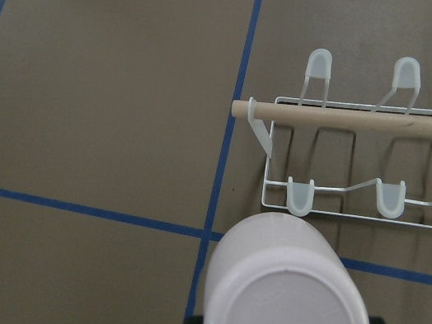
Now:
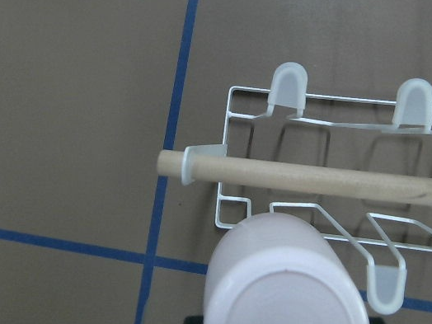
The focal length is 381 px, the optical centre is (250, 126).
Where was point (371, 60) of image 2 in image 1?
[387, 79]
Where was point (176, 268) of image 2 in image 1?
hidden
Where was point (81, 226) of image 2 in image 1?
[153, 205]
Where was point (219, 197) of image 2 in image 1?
[265, 181]
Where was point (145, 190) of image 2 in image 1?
[206, 178]
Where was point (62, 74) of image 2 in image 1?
[149, 90]
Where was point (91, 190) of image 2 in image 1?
[164, 177]
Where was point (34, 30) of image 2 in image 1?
[131, 60]
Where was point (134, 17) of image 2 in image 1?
[205, 50]
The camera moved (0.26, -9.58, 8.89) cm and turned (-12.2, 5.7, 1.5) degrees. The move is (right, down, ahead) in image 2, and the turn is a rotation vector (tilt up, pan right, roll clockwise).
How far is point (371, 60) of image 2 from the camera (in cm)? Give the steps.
In image 1: (387, 79)
Lens distortion: small
Without the rotation = (387, 79) rotated by (12.2, -5.7, -1.5) degrees = (349, -7)
Disparity in y = -7 − 60 = -67 px
Pixels from centre = -7 − 126 = -133 px
Depth = (focal length × move down − pixels from centre × move ahead) / disparity = (381 × (-9.58) − (-133) × 8.89) / (-67) = (-3649.98 − (-1182.37)) / (-67) = -2467.61 / (-67) = 36.8 cm
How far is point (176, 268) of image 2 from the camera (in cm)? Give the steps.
In image 1: hidden, so can't triangulate
Depth by eye ≈ 36.2 cm
